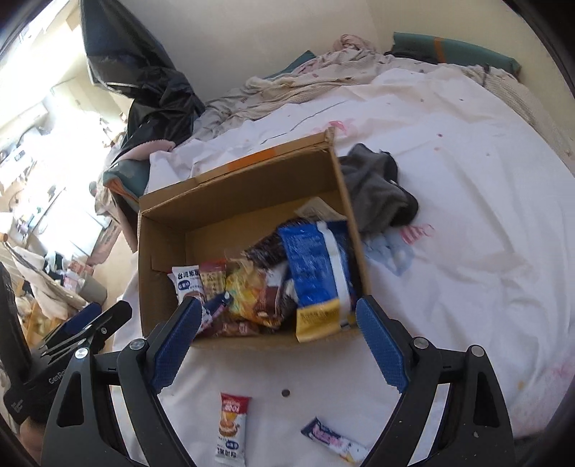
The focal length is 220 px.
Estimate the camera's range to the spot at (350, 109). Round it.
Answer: Close to 55 centimeters.
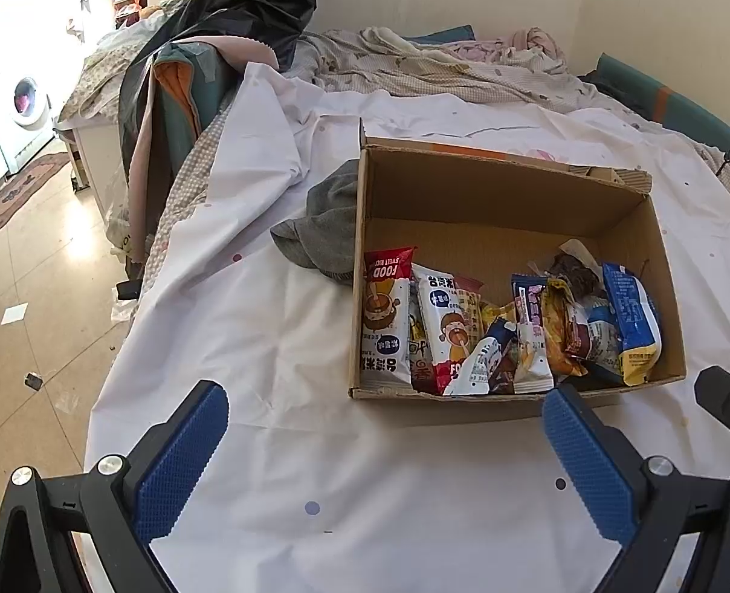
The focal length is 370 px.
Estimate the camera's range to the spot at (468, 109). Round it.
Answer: Close to 78 centimeters.
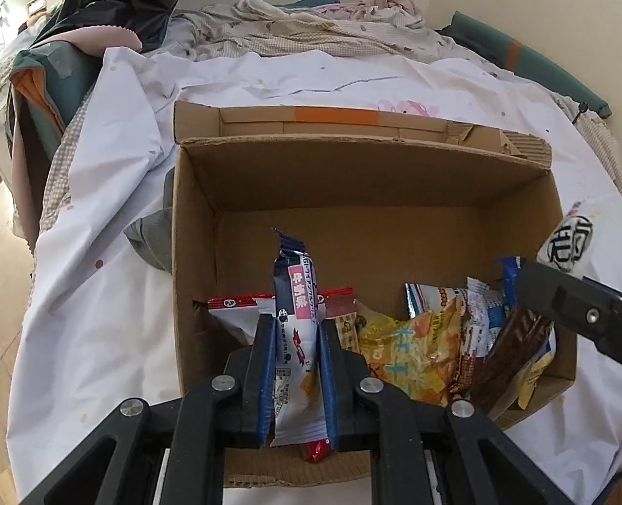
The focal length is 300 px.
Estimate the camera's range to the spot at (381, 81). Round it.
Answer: Close to 58 centimeters.
